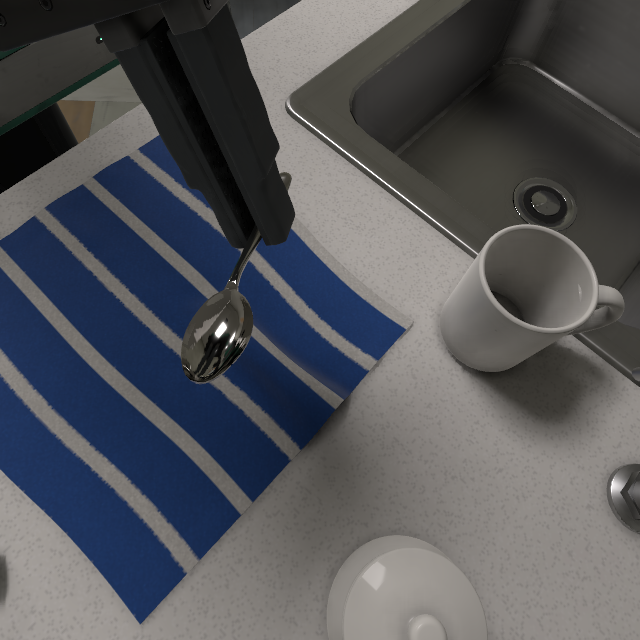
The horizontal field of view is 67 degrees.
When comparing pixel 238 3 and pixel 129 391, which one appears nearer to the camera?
pixel 129 391

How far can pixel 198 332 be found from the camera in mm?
208

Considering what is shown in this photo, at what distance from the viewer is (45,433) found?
344mm

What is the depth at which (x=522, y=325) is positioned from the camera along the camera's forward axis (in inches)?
11.84

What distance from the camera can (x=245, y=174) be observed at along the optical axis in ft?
0.674

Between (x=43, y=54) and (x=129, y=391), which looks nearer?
(x=129, y=391)

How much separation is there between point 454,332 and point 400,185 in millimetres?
159

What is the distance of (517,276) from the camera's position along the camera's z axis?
1.250 ft

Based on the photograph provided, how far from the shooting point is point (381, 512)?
342mm

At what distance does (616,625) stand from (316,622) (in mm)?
202

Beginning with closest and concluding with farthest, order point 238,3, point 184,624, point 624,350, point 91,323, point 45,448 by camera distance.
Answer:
point 184,624 → point 45,448 → point 91,323 → point 624,350 → point 238,3

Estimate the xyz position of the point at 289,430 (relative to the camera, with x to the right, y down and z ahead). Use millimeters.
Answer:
(-22, 81, 357)

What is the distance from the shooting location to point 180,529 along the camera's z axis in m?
0.327

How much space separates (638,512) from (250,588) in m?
0.274

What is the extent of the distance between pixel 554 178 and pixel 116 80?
5.099 feet

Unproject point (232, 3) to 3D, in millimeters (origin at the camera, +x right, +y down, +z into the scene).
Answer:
(-336, -1216, 1862)

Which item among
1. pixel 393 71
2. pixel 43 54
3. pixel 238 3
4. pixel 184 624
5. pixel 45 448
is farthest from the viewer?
pixel 238 3

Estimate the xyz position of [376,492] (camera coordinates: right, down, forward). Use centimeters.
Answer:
(4.0, 12.4, 34.7)

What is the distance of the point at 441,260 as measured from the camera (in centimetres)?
42.6

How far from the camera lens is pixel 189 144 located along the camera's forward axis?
20.0cm

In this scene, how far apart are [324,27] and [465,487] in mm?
485

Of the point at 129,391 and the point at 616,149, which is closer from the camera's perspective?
the point at 129,391

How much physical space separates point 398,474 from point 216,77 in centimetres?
28.4
